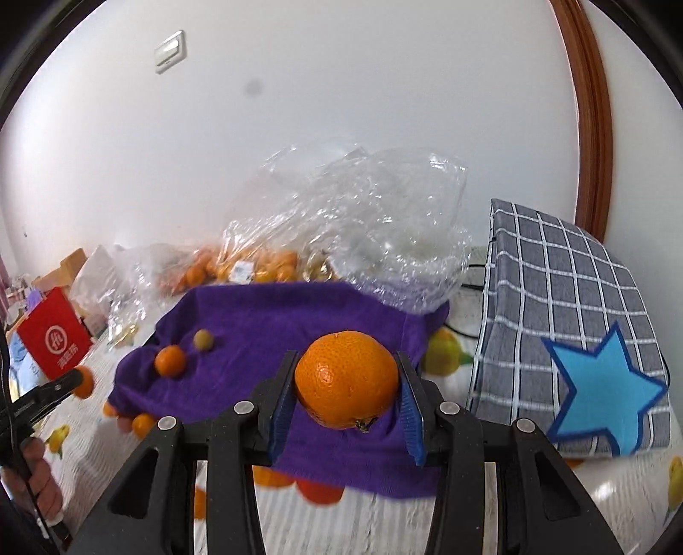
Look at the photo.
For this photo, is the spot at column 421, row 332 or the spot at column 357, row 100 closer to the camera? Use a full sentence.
Of the spot at column 421, row 332 and the spot at column 357, row 100, the camera is closer to the spot at column 421, row 332.

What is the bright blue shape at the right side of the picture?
It is a blue star with a darker blue border.

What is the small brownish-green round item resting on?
It is resting on the purple cloth.

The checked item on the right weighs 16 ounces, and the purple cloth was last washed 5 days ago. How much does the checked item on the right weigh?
The checked item on the right weighs 16 ounces.

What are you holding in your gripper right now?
I am holding an orange citrus fruit between my two jaws.

